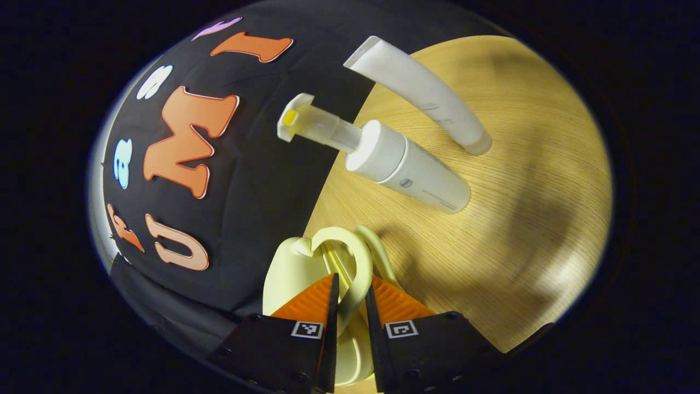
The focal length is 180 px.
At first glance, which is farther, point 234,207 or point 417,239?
point 234,207

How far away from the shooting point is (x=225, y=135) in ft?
1.39

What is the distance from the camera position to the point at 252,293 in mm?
735

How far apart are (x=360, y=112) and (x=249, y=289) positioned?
108.6 cm

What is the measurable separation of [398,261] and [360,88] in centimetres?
66.1

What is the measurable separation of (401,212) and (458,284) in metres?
0.15

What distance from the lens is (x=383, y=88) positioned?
1.458 ft

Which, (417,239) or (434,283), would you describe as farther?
(417,239)

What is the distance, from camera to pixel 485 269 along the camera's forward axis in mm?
123

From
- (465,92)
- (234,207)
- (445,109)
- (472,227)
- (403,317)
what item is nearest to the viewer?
(403,317)

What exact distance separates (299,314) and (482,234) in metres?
0.18

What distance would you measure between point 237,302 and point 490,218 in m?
1.20

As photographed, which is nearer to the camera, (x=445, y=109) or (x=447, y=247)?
(x=445, y=109)

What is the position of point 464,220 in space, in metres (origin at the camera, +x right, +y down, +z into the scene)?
(0.129, 0.025, 0.166)

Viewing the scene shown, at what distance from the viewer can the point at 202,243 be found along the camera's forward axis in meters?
0.52

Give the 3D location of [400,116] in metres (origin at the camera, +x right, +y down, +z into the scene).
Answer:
(0.107, -0.202, 0.321)

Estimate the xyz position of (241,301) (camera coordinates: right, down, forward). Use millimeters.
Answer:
(-634, 670, 722)

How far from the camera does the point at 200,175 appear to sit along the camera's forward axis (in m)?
0.43

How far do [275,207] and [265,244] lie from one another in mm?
201

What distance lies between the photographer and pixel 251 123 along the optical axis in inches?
17.72

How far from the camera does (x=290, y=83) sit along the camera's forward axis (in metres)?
0.44

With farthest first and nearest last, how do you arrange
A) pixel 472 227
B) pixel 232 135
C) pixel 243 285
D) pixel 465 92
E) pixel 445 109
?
pixel 243 285 → pixel 232 135 → pixel 465 92 → pixel 472 227 → pixel 445 109

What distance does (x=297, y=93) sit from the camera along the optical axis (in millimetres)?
465
